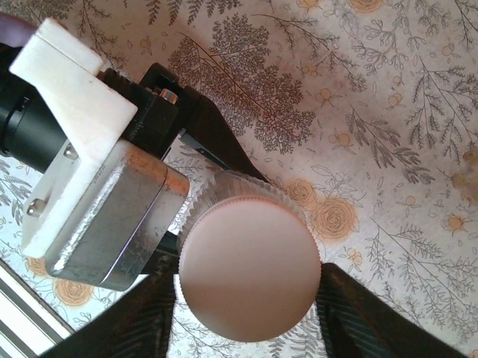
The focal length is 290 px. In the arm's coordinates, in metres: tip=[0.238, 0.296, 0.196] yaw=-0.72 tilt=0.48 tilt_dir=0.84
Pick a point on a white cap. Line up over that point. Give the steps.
White cap: pixel (250, 276)
Spot straight below the gripper: (246, 278)
Error right in the picture ≈ 0.001 m
Error up in the picture ≈ 0.003 m
Picture right, in the arm's axes = (cos(yaw), sin(yaw)) = (cos(-0.72), sin(-0.72)) = (0.752, -0.659)
Picture up, in the arm's axes = (-sin(yaw), cos(yaw)) = (0.659, 0.752)
Move = error right × picture right + error up × picture up = 0.001 × (0.752, -0.659) + 0.003 × (0.659, 0.752) = (0.003, 0.002) m
Target = tip + move = (0.238, 0.296) + (0.003, 0.002) = (0.241, 0.298) m
Length of the move = √(0.003² + 0.002²) = 0.004 m
Lined up before moving (within 0.02 m)? 0.004 < 0.02, so yes
